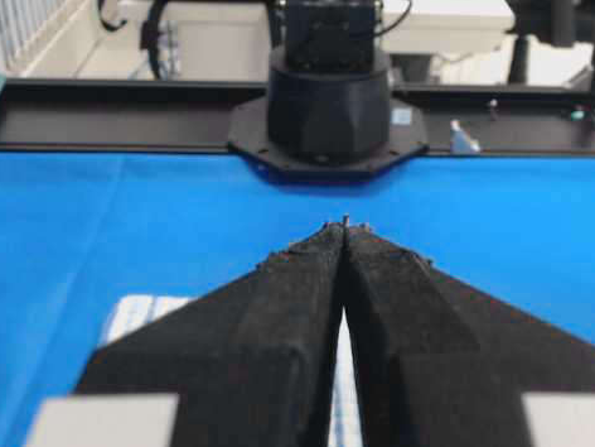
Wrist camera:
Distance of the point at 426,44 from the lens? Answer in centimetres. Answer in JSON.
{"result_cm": 140.7}
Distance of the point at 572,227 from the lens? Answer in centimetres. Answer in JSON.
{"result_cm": 69.9}
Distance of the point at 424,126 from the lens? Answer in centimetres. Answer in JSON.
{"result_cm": 83.8}
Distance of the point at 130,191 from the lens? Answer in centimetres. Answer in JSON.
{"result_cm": 75.0}
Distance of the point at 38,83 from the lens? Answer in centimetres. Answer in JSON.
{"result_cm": 93.8}
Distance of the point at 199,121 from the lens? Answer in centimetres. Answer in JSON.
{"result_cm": 89.0}
